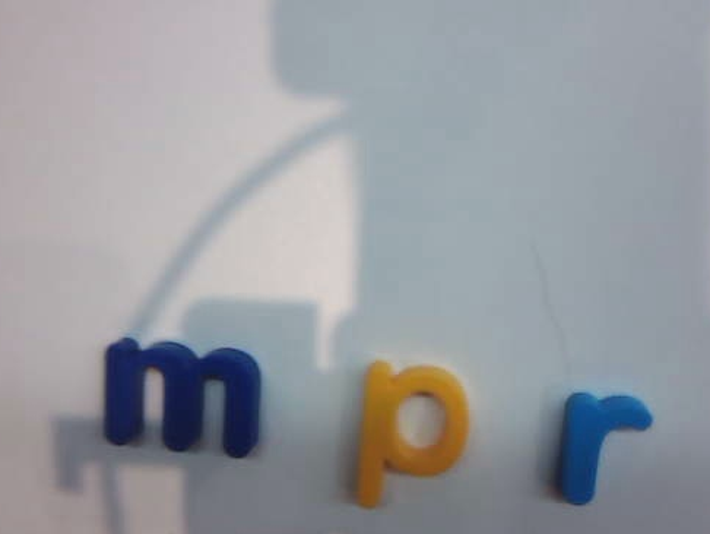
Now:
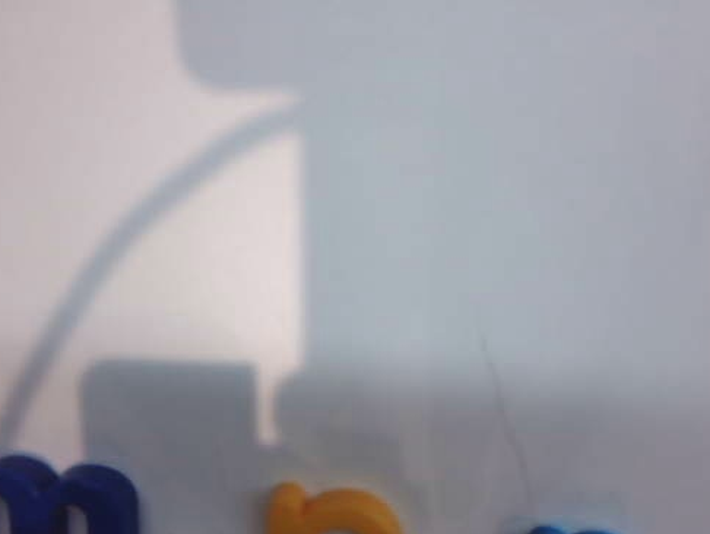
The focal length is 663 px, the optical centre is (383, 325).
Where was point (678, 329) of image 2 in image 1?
[682, 232]
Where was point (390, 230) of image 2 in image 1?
[464, 158]
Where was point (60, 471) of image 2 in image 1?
[200, 354]
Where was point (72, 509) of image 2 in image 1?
[211, 382]
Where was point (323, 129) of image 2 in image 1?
[415, 81]
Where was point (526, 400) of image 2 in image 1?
[566, 290]
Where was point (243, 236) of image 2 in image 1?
[350, 164]
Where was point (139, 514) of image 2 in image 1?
[261, 388]
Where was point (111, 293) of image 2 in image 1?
[248, 210]
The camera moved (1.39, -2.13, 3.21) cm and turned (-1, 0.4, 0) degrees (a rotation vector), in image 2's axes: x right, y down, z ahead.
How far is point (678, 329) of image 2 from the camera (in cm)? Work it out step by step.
Same point in image 1: (682, 232)
Lens distortion: small
With the camera's turn undone = (682, 232) rotated by (1, -0.4, 0) degrees = (677, 220)
Parallax in y = 220 − 329 = -109 px
Pixels from centre = 220 − 325 = -105 px
Depth = (focal length × move down − pixels from centre × move ahead) ÷ parallax = (663 × (-2.13) − (-105) × 3.21) ÷ (-109) = (-1412.19 − (-337.05)) ÷ (-109) = -1075.14 ÷ (-109) = 9.9 cm
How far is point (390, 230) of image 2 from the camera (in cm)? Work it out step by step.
Same point in image 1: (464, 158)
Lens distortion: small
With the camera's turn undone = (464, 158) rotated by (1, -0.4, 0) degrees = (460, 146)
Parallax in y = 146 − 230 = -84 px
Pixels from centre = 146 − 325 = -179 px
Depth = (focal length × move down − pixels from centre × move ahead) ÷ parallax = (663 × (-2.13) − (-179) × 3.21) ÷ (-84) = (-1412.19 − (-574.59)) ÷ (-84) = -837.6 ÷ (-84) = 10.0 cm
